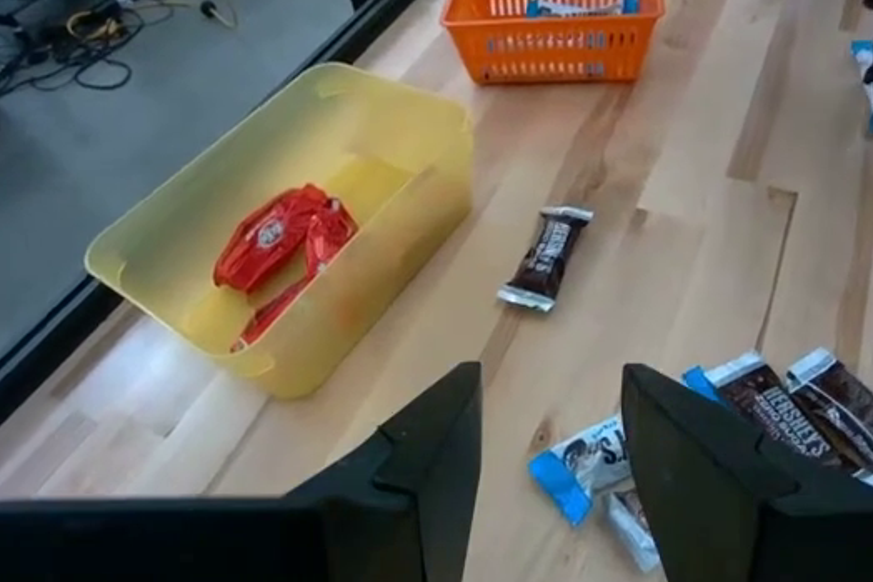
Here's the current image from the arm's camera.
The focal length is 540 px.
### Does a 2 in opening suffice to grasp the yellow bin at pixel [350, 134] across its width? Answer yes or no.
No

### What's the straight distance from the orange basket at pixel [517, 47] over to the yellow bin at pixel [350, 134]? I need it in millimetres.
132 mm

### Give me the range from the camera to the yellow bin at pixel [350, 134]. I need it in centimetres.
37.1 cm

